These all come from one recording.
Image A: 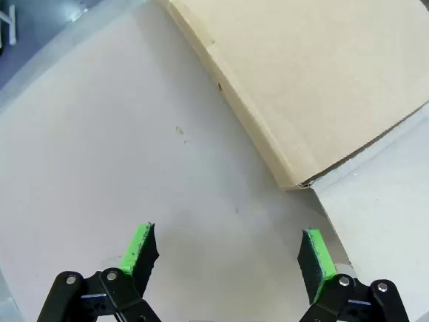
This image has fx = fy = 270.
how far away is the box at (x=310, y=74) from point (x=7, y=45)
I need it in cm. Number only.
222.7
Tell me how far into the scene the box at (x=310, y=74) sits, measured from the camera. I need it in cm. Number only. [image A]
12.8
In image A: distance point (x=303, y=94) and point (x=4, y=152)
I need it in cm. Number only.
36.7
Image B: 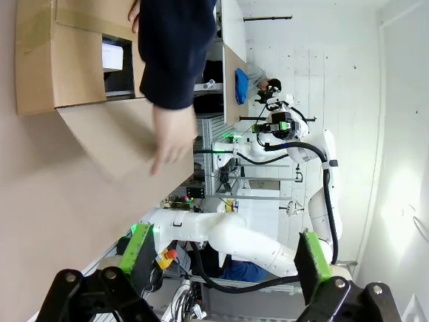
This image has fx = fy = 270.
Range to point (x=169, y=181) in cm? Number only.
93.5
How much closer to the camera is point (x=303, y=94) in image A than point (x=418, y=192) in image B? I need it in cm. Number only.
195.6
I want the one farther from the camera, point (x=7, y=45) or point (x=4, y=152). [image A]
point (x=7, y=45)
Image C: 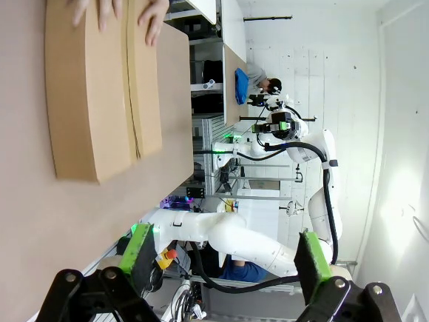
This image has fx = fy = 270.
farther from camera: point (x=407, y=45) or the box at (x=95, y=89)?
point (x=407, y=45)
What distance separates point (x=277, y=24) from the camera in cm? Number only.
296.6
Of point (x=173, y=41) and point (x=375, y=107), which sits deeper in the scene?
point (x=375, y=107)
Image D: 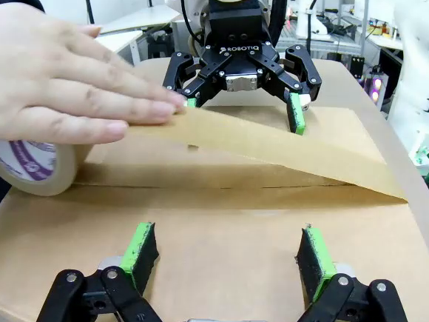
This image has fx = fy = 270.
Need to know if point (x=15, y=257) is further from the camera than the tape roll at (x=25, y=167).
No
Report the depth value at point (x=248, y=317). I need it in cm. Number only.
11.8
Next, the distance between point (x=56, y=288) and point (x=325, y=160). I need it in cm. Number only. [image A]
13.4
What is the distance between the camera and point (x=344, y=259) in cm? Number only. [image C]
328.5
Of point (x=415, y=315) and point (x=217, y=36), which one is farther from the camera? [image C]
point (x=217, y=36)
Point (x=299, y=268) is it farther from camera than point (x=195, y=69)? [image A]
No
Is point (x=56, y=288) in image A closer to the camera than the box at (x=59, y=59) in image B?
Yes
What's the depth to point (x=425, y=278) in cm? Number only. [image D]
11.3
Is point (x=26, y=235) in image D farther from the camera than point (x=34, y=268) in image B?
No
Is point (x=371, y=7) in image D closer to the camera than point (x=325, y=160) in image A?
No
